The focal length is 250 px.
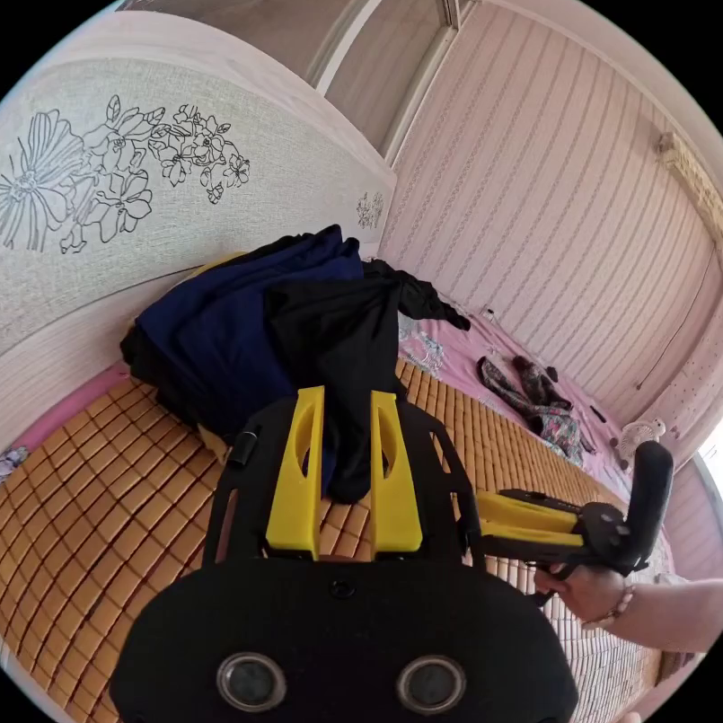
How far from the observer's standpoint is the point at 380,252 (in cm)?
156.8

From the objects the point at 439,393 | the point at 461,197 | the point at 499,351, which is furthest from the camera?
the point at 461,197

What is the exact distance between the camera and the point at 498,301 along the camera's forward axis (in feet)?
4.872

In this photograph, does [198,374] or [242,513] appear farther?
[198,374]

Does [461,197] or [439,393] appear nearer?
[439,393]

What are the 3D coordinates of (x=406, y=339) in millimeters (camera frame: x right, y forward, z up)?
(131, 733, 64)

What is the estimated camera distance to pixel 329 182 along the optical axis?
648 mm

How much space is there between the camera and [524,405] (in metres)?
0.629

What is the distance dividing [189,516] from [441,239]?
1.673m

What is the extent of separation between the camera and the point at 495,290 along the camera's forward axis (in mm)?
1463

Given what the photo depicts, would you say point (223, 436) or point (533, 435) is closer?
point (223, 436)

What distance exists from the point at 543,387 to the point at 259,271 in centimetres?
94.5

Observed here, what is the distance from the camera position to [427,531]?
0.194 feet

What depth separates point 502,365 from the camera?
94.1cm

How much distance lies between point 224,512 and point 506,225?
1.738 meters

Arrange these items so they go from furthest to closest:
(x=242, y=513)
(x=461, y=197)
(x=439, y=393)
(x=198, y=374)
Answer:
(x=461, y=197)
(x=439, y=393)
(x=198, y=374)
(x=242, y=513)

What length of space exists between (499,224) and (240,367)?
5.411 feet

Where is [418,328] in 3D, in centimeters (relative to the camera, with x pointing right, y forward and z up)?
(19.7, 85.5, 11.6)

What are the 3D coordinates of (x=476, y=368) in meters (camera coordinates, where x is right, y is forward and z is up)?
(0.372, 0.771, -0.018)

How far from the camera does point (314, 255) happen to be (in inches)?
12.20

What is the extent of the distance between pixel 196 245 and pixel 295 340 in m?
0.310

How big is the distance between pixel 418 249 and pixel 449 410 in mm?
1276

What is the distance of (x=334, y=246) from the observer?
34.0 centimetres
